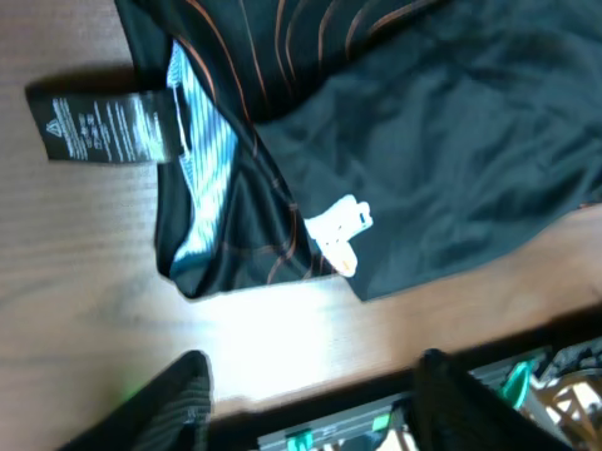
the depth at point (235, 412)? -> 0.339 meters
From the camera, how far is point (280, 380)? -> 0.327 meters
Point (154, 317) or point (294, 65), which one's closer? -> point (294, 65)
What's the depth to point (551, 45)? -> 0.184 meters
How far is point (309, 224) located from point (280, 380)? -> 0.181 meters
